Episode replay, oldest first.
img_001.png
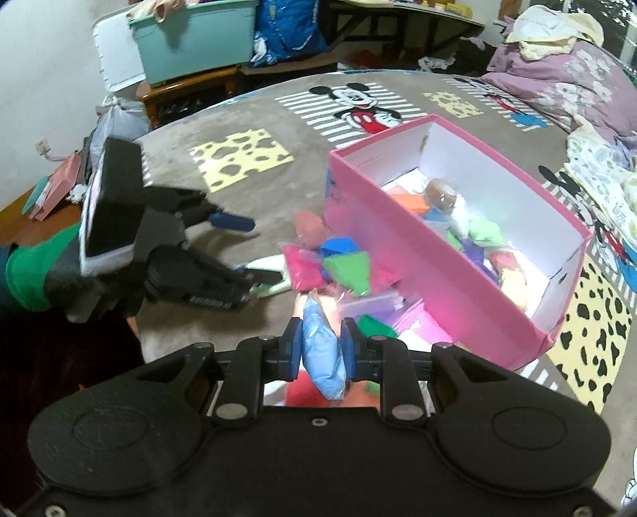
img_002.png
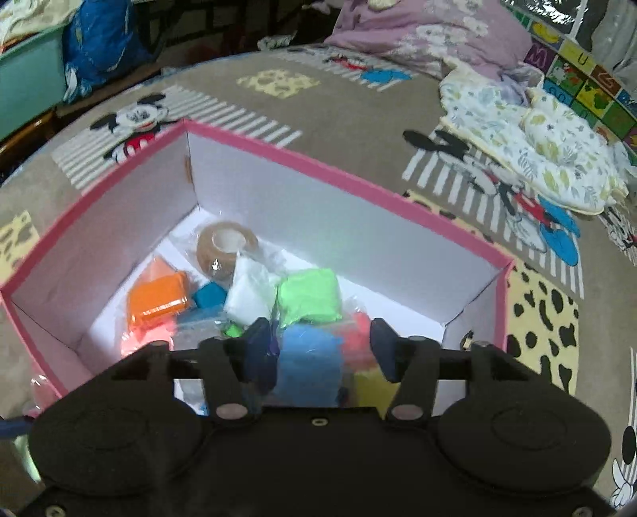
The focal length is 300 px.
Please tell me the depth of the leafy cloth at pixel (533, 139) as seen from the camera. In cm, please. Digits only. 51.7
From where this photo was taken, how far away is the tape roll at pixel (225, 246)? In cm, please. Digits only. 22.8
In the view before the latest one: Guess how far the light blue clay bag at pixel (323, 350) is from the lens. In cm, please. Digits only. 11.9
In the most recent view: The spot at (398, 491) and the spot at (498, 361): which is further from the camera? spot at (498, 361)
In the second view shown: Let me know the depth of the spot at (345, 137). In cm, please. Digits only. 42.7
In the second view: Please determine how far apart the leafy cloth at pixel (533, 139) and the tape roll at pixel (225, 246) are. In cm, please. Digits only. 69.2
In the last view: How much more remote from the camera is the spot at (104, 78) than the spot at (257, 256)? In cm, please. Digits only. 45.4
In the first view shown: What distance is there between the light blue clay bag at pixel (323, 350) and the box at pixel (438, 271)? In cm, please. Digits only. 16.6
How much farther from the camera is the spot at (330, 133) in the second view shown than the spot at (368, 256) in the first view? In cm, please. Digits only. 13.7
